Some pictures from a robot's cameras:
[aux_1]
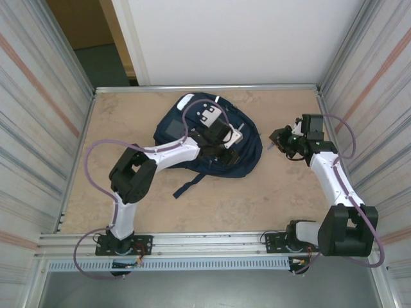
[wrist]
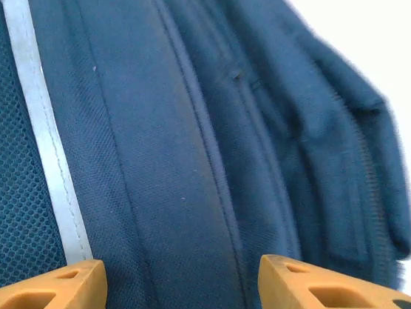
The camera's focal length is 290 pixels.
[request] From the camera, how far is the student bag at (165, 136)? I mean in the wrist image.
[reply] 99 mm
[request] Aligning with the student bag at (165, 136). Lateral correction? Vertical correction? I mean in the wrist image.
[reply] Left: 5 mm, up: 37 mm
